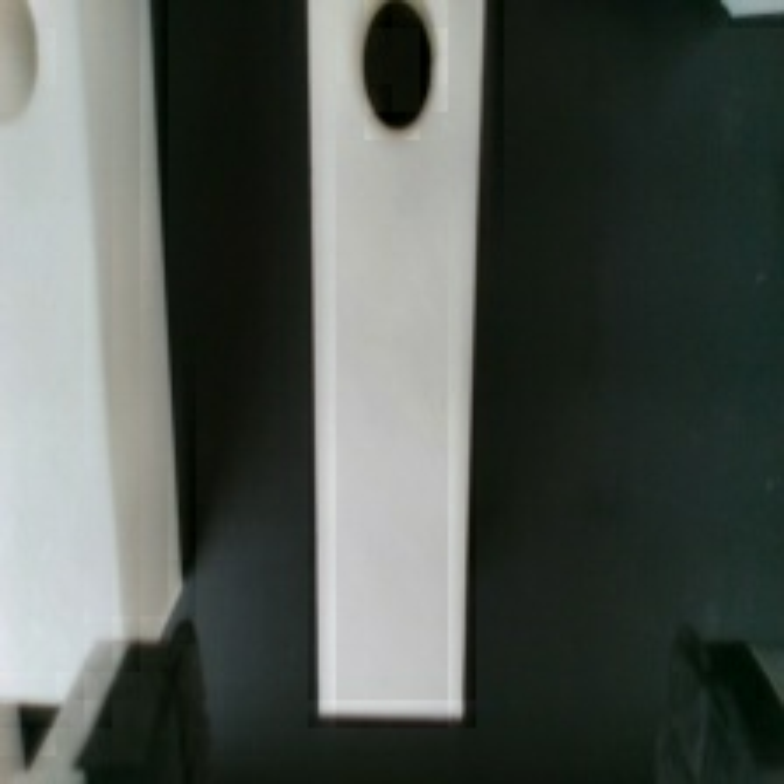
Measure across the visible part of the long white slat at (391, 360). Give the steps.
True span ≈ 3.0 cm
Edges: (316, 360), (470, 360)
Span in pixels = 470 - 316 = 154 px
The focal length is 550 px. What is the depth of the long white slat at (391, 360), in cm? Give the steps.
Distance from the camera = focal length * true span / span in pixels = 550 * 3.0 / 154 = 10.7 cm
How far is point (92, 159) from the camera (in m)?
0.103
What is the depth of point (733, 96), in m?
0.126
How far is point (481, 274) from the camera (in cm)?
13.2
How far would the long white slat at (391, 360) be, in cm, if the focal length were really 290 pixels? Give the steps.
Distance from the camera = focal length * true span / span in pixels = 290 * 3.0 / 154 = 5.6 cm
